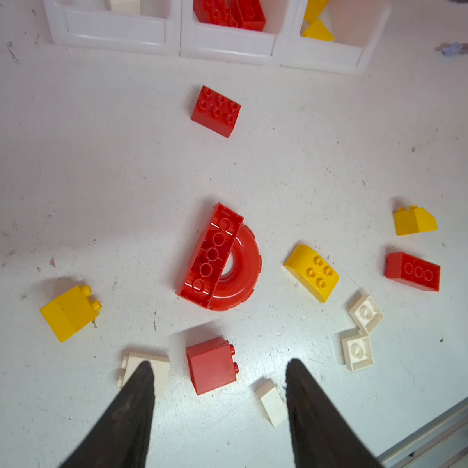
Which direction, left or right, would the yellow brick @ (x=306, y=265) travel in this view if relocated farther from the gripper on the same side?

right

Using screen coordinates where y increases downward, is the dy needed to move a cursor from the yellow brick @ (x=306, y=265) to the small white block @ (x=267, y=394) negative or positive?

positive

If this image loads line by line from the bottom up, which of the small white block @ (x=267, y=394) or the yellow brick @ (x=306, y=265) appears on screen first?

the small white block

